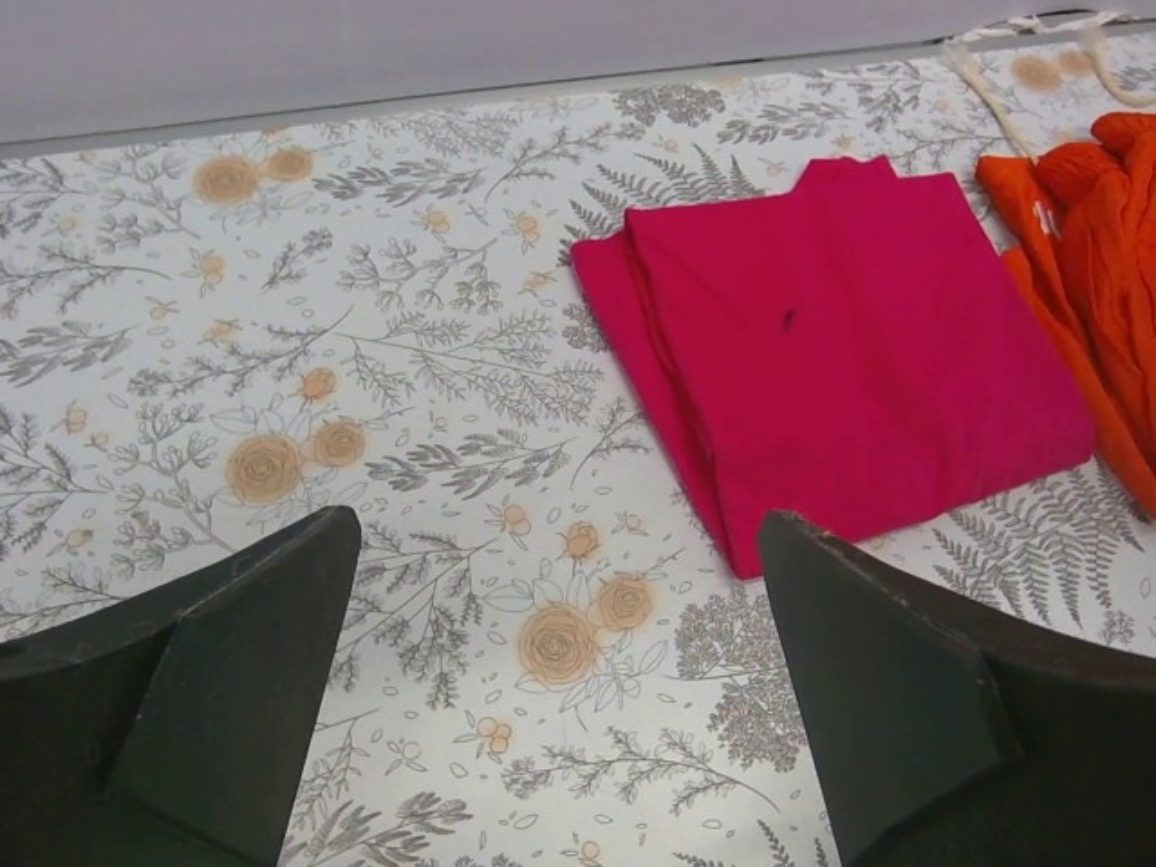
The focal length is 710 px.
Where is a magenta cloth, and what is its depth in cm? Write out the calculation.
Location: (833, 351)
Opposite edges: (761, 200), (921, 519)
Apparent span = √((921 − 761)² + (519 − 200)²) = 357 px
Actual span ≈ 21.7 cm
Depth = focal length × actual span / apparent span = 710 × 21.7 / 357 = 43.2 cm
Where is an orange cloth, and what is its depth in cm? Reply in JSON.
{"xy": [1077, 208], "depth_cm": 46.4}
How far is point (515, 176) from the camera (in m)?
0.469
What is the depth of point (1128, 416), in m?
0.418
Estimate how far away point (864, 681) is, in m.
0.099
